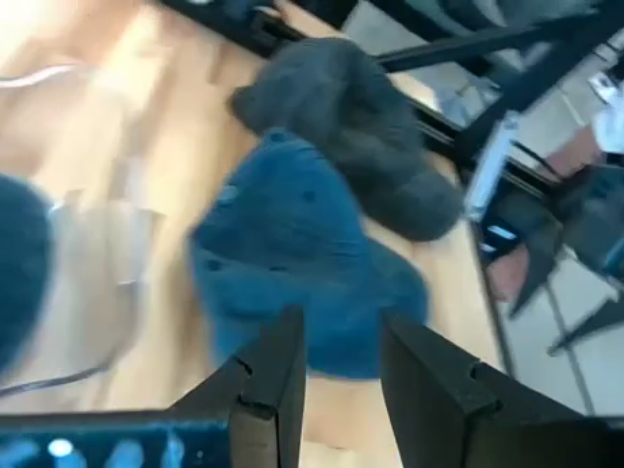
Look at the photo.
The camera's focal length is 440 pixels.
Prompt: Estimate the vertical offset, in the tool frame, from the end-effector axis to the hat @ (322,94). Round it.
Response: up by 5 cm

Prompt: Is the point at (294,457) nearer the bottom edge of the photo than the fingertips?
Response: yes

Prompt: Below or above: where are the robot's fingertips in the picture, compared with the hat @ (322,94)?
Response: below

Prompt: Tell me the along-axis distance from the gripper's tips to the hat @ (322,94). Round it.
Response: 34 cm

